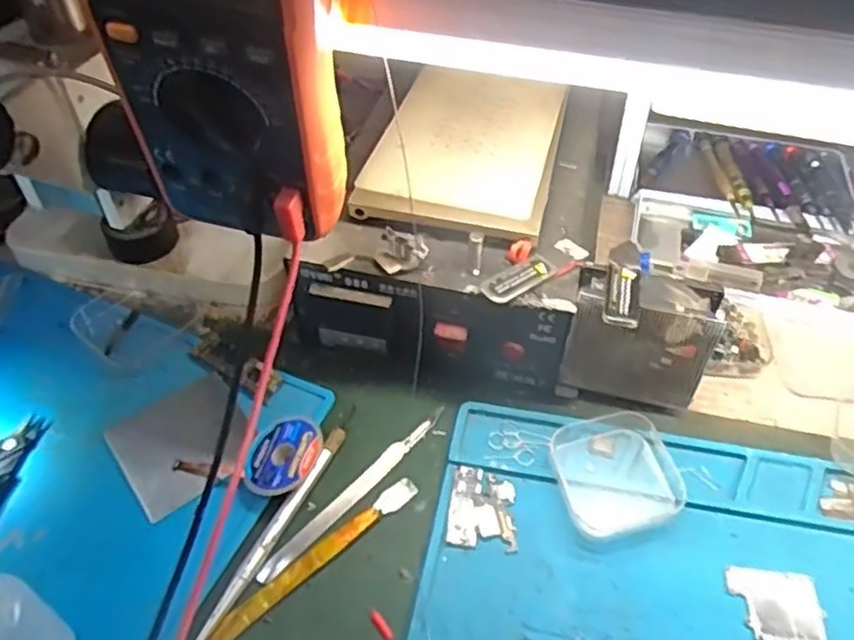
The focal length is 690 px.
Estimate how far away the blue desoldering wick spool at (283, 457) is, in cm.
38.2
